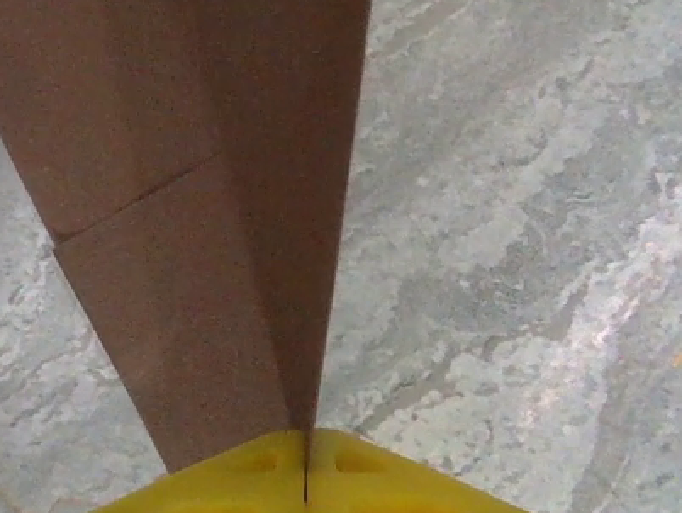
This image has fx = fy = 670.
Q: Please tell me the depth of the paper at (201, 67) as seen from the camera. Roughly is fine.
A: Around 10cm
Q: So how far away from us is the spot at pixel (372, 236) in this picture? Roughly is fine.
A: Around 11cm
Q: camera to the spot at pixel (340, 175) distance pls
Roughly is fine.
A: Around 11cm
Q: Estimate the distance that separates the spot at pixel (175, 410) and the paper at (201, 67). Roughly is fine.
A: Around 6cm
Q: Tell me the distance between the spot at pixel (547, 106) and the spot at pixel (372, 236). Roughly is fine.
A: Around 3cm
